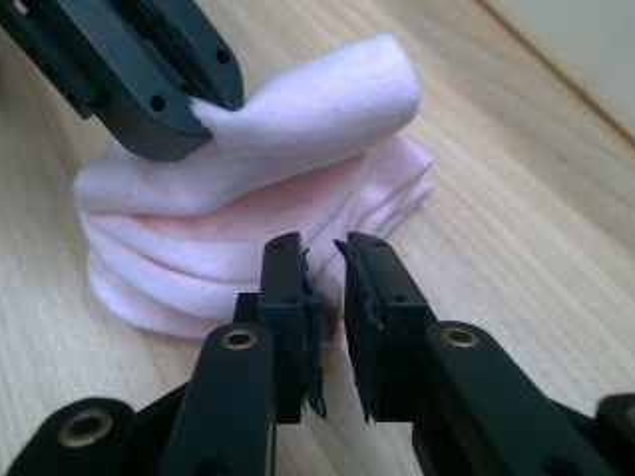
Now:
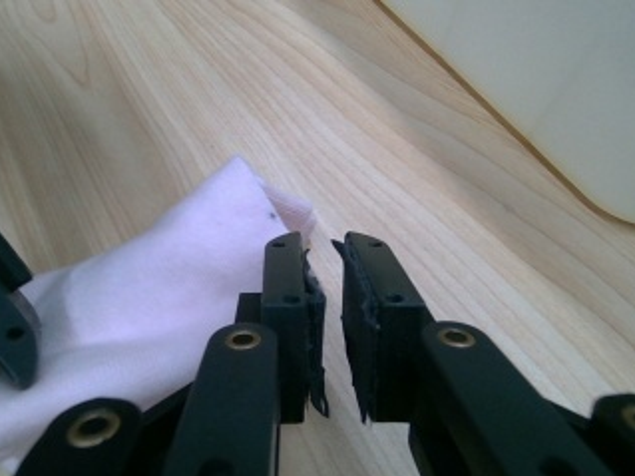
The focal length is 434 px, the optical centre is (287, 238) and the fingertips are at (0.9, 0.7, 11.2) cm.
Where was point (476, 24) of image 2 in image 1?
out of view
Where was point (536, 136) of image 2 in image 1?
[592, 84]
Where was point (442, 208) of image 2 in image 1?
[493, 157]
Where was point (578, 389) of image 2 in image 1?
[634, 336]
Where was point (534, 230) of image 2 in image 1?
[588, 180]
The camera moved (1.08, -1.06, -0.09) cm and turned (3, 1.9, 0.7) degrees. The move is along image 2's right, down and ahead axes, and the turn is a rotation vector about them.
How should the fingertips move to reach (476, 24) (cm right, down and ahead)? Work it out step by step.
In image 1: out of view, so can't triangulate
Depth ≈ 17.1 cm
Right of the camera = (x − centre x) × depth ÷ focal length = (476 − 287) × 17.1 ÷ 434 = 7.4 cm
Down from the camera = (y − centre y) × depth ÷ focal length = (24 − 238) × 17.1 ÷ 434 = -8.4 cm
From the fingertips = (right, down, depth) − fingertips = (7.4, -8.4, 17.1) − (0.9, 0.7, 11.2) = (6.5, -9.1, 5.9) cm
Would closing now pinch that exact spot? no
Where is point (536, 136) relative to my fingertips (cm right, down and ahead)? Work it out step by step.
In image 1: (592, 84)
Lens distortion: small
Corrected for the turn = (592, 84) rotated by (-3, -1.9, -0.7) degrees = (564, 109)
Parallax in x = 564 − 536 = 28 px
Pixels from centre = 564 − 287 = 277 px
Depth = (focal length × move right − pixels from centre × move ahead) ÷ parallax = (434 × 1.08 − 277 × (-0.09)) ÷ 28 = (468.72 − (-24.93)) ÷ 28 = 493.65 ÷ 28 = 17.6 cm
Right of the camera = (x − centre x) × depth ÷ focal length = (536 − 287) × 17.6 ÷ 434 = 10.1 cm
Down from the camera = (y − centre y) × depth ÷ focal length = (136 − 238) × 17.6 ÷ 434 = -4.1 cm
From the fingertips = (right, down, depth) − fingertips = (10.1, -4.1, 17.6) − (0.9, 0.7, 11.2) = (9.2, -4.8, 6.4) cm
Would closing now pinch that exact spot? no
